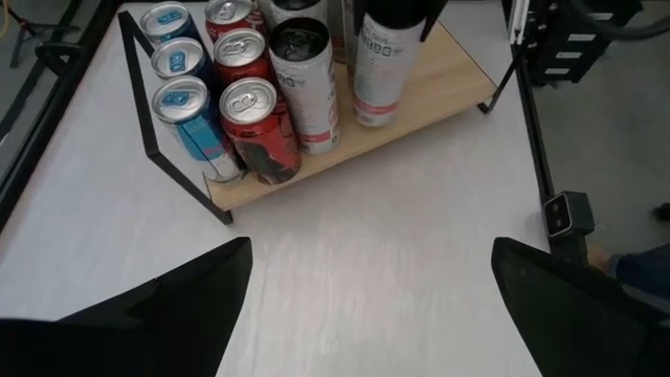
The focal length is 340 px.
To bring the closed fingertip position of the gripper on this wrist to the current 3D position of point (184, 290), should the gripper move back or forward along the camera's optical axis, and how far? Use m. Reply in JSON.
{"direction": "back", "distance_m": 0.040}

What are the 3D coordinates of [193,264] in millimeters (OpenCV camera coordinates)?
(-35, 18, 83)

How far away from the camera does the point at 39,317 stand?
0.406m

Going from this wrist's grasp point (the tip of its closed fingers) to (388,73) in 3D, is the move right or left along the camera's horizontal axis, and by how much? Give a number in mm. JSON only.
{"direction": "right", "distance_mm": 40}

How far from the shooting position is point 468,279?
0.398 m

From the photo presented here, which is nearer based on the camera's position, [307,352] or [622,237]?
[307,352]

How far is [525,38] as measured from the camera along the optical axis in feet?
1.822

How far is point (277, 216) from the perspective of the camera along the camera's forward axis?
1.458ft

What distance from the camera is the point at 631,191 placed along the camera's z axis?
1.303 meters

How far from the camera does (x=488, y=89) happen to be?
1.497 ft

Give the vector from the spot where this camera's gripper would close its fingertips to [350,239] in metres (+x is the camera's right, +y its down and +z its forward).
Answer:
(0.005, 0.041, 0.316)

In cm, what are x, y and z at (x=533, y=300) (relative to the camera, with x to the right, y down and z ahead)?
(5.0, 2.8, 8.6)

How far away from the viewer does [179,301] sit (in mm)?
68

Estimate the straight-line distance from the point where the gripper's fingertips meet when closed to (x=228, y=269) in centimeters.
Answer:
4.4

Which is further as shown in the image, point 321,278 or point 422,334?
point 321,278

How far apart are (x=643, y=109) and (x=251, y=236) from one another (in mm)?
1808

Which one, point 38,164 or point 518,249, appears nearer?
point 518,249

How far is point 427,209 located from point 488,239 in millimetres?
81

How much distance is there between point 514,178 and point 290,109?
308 millimetres

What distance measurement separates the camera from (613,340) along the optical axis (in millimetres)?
64

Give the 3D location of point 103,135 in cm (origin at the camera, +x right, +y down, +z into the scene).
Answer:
(-36.2, -8.6, 51.7)

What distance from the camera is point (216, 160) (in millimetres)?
363

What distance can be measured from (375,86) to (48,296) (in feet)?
1.538

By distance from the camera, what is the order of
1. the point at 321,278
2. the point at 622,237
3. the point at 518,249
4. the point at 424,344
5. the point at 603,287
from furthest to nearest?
the point at 622,237
the point at 321,278
the point at 424,344
the point at 518,249
the point at 603,287

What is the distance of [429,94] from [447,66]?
5.9 centimetres

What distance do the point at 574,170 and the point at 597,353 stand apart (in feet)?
5.196

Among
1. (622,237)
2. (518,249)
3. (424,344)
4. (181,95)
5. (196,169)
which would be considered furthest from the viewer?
(622,237)
